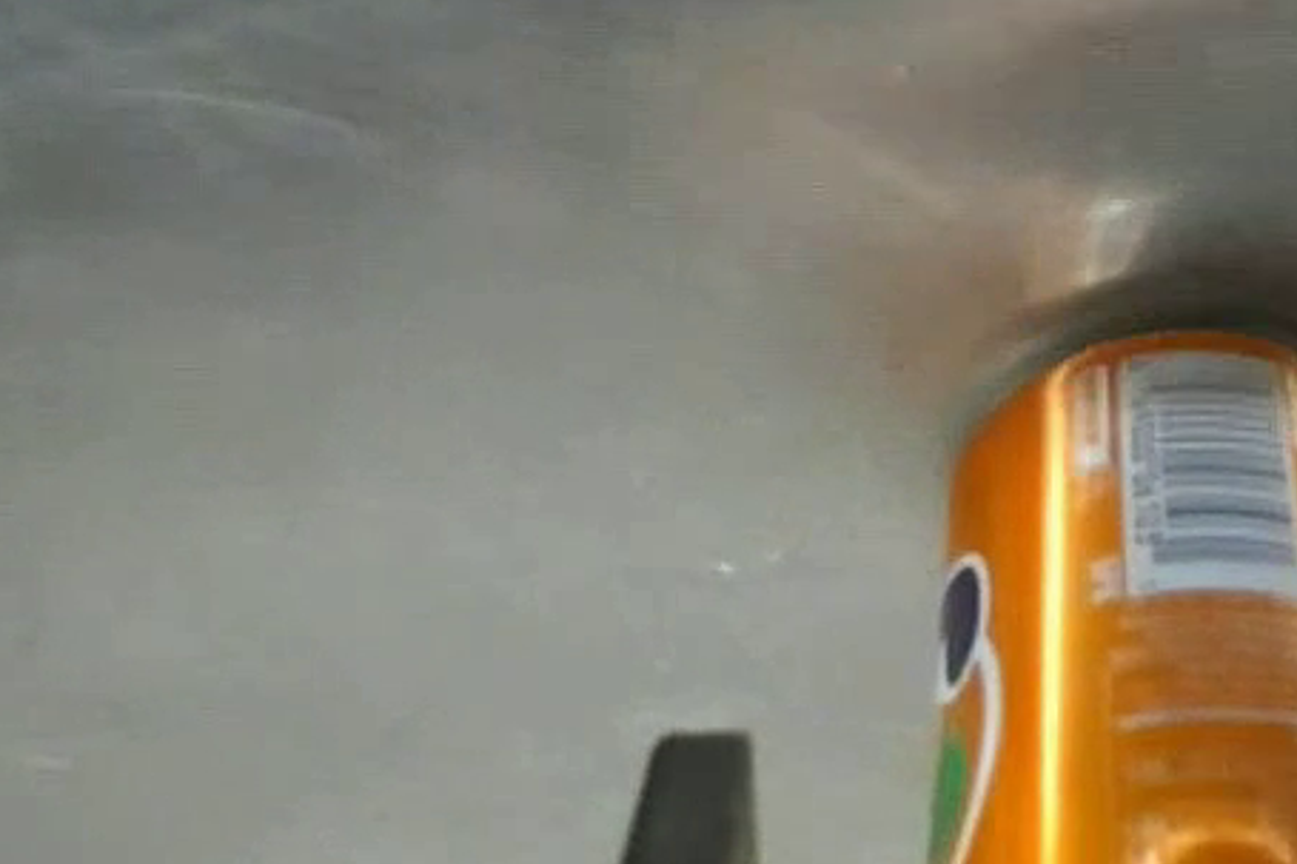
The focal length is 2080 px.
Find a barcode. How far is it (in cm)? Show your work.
Position in the image: (1201, 400)
Endpoints: (1125, 479), (1294, 476)
Span in the image = sqrt((1294 - 1125)^2 + (479 - 476)^2) = 169 px
True span ≈ 1.7 cm
Distance = focal length * true span / span in the image = 2080 * 1.7 / 169 = 20.9 cm
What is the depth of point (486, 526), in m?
0.262
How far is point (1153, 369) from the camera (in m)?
0.228
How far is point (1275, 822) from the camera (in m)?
0.174
